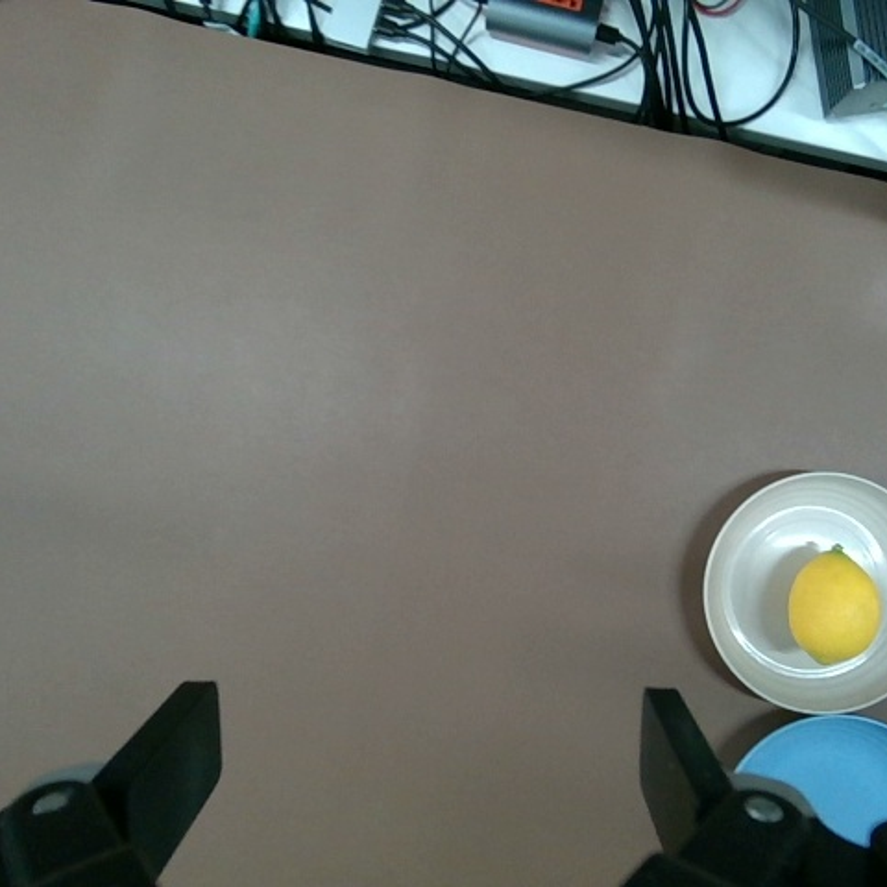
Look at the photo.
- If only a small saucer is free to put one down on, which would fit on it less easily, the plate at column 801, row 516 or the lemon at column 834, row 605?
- The plate.
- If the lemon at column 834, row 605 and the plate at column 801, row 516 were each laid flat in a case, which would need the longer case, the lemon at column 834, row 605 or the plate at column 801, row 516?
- The plate.
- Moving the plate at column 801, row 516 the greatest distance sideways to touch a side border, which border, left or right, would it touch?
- Left.
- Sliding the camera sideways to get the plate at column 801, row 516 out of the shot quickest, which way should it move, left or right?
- Left.
